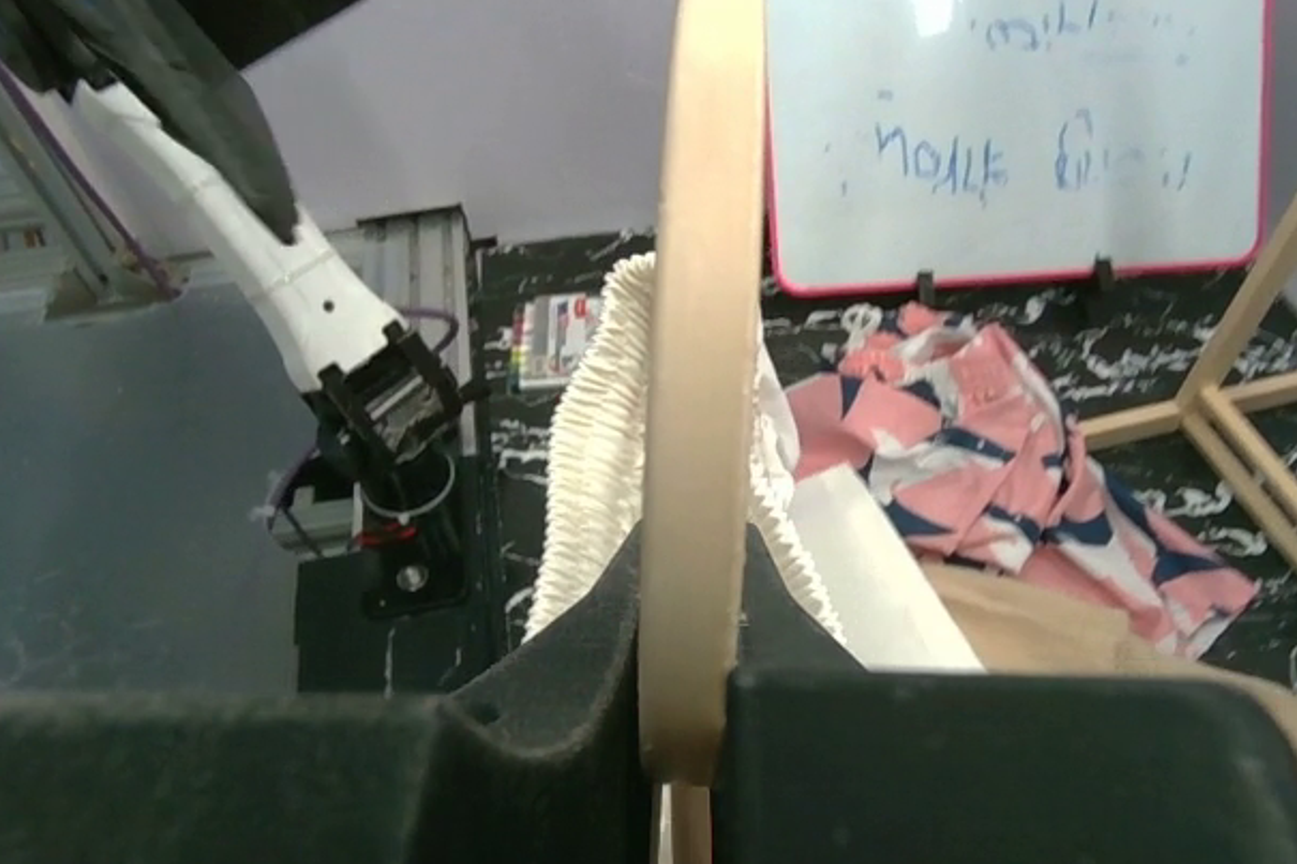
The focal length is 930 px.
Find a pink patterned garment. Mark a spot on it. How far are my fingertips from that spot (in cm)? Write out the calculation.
Where the fingertips would meet: pixel (696, 540), depth ≈ 14.9 cm
Pink patterned garment: pixel (935, 410), depth ≈ 64.9 cm
Forward = object depth − fingertip depth = 64.9 − 14.9 = 50.0 cm
Right of the fingertips ≈ 14.0 cm
Down from the fingertips ≈ -3.1 cm
Straight-line distance = √(forward² + right² + down²) = √(50.0² + 14.0² + (-3.1)²) = 52.0 cm
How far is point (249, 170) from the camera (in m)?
0.174
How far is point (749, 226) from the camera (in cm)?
6.9
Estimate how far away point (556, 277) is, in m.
0.828
